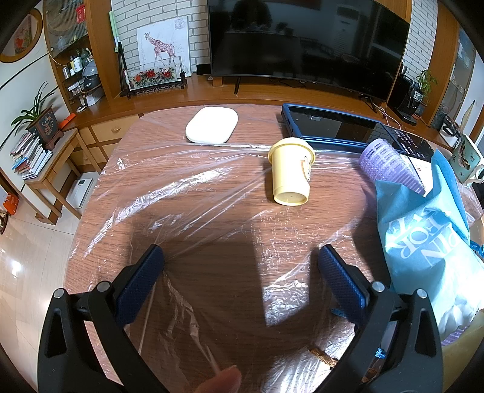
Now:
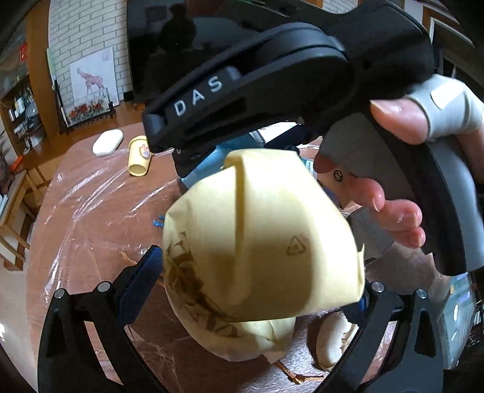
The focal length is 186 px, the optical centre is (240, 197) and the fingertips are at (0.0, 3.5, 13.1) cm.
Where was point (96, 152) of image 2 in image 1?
[192, 138]
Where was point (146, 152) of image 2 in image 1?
[309, 171]
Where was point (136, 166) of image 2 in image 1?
[295, 194]
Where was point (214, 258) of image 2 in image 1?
out of view
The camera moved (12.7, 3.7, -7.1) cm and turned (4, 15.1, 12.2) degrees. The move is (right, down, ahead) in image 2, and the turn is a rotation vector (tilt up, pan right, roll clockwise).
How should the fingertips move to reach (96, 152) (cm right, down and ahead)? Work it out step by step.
In image 1: (192, 138)
Lens distortion: too large to triangulate
Depth ≈ 21.3 cm
Right of the camera ≈ -21.7 cm
Down from the camera ≈ -6.8 cm
Offset = (right, down, depth) - fingertips = (-21.7, -6.8, 21.3) - (0.0, 3.5, 13.1) = (-21.7, -10.3, 8.2) cm
Would closing now pinch that exact spot? no
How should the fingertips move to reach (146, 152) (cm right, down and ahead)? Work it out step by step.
In image 1: (309, 171)
Lens distortion: too large to triangulate
Depth ≈ 19.8 cm
Right of the camera ≈ -11.2 cm
Down from the camera ≈ -5.4 cm
Offset = (right, down, depth) - fingertips = (-11.2, -5.4, 19.8) - (0.0, 3.5, 13.1) = (-11.2, -8.9, 6.7) cm
Would closing now pinch that exact spot? no
